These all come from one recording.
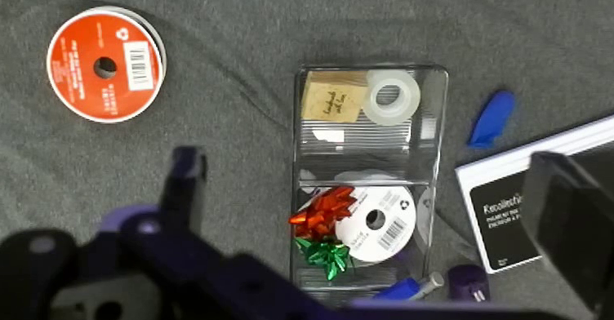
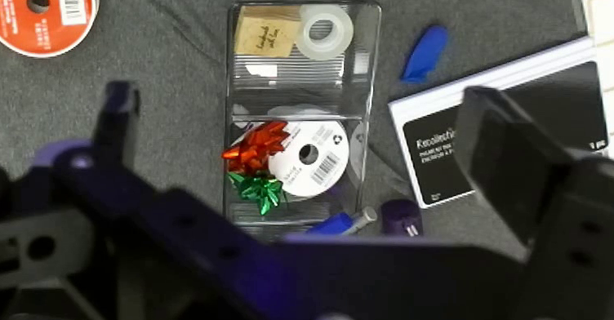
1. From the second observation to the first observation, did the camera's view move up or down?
up
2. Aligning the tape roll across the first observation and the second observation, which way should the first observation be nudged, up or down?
up
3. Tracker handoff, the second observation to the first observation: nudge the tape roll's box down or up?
down
